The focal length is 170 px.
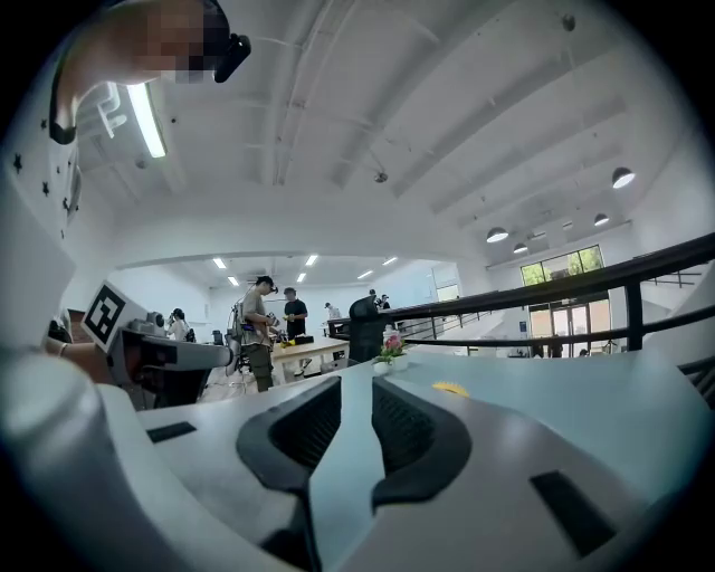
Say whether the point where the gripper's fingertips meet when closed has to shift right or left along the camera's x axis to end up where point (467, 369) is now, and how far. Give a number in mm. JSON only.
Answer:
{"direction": "right", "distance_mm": 424}

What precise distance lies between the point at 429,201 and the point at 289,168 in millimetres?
3302

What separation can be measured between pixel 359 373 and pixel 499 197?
5.041m

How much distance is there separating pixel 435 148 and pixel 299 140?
2.217m

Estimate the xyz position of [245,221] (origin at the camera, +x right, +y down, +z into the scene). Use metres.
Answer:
(-1.669, -1.041, 2.146)

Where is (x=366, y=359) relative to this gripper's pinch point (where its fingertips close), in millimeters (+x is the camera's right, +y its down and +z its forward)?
(78, 434, 1055)

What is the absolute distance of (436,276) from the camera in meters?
4.975

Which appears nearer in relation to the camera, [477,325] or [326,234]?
[326,234]

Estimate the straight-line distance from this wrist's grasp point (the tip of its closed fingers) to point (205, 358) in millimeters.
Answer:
165

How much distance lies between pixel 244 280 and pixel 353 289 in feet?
12.149

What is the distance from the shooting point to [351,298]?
5.152 metres

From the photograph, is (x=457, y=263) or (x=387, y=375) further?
(x=457, y=263)

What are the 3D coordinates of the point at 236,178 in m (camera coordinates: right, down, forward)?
(-1.941, -1.823, 2.065)

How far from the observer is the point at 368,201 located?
3.185m

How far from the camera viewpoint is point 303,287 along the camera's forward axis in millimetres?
5045

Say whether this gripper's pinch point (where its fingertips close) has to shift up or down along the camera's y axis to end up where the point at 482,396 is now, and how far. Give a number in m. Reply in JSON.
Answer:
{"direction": "down", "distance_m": 0.228}

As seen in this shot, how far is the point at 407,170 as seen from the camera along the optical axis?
2780 mm

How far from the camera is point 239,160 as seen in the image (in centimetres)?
178.1

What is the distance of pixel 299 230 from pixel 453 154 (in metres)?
3.066

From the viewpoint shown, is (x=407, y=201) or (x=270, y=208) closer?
(x=270, y=208)

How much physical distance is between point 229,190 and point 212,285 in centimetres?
432.9

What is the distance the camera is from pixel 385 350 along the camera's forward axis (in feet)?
2.246

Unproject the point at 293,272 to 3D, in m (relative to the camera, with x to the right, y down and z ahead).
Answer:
(-2.034, -0.618, 5.168)

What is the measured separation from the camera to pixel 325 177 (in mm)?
2629

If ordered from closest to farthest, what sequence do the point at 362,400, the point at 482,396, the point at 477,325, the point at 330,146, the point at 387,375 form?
the point at 482,396 < the point at 362,400 < the point at 387,375 < the point at 330,146 < the point at 477,325

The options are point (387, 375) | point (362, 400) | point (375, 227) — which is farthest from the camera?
point (375, 227)

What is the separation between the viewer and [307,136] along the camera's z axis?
1.796m
